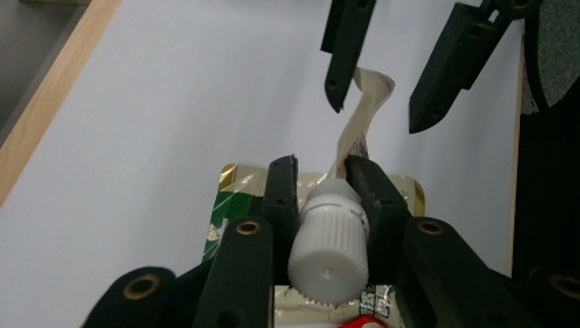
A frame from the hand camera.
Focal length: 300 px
Is the point at (x=457, y=190) nearer to the point the photo was taken from than the point at (x=25, y=138)? -> Yes.
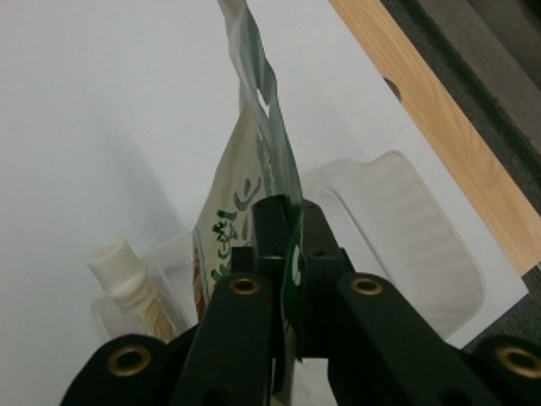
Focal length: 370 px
Is the point at (x=176, y=53) nearer to the point the photo was taken from than the point at (x=465, y=295)? -> No.
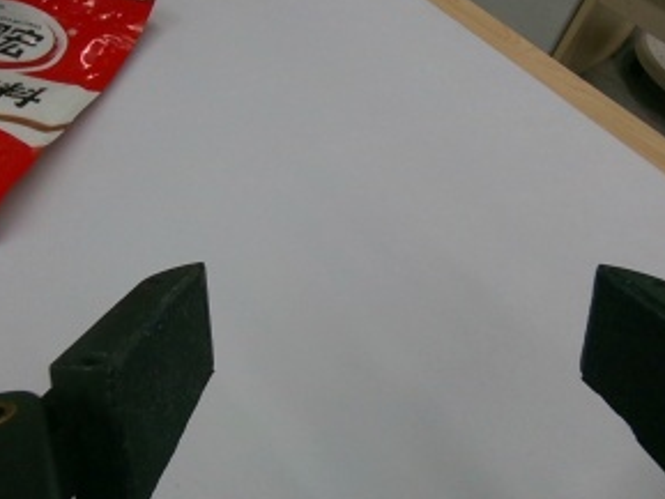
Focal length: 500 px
Is the point at (x=410, y=329) nearer to the point the photo was taken from than the point at (x=631, y=290)? -> No.
